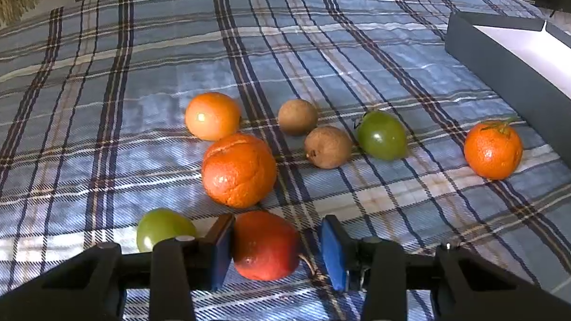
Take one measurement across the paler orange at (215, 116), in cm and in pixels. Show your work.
Actual span ~ 3.5 cm
Endpoints: (184, 116), (240, 116)
Span in pixels = 240 - 184 = 56 px
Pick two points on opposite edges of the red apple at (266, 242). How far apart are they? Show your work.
Actual span ~ 2.8 cm
Endpoints: (265, 281), (268, 211)
Span in pixels = sqrt((268 - 265)**2 + (281 - 211)**2) = 70 px
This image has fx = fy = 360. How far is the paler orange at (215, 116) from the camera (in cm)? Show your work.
Distance = focal length * actual span / span in pixels = 360 * 3.5 / 56 = 22.5 cm
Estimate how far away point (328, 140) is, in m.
0.195
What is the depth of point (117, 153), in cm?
21.2
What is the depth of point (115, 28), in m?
0.341
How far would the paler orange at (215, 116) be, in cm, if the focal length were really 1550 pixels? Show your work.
Distance = focal length * actual span / span in pixels = 1550 * 3.5 / 56 = 96.9 cm
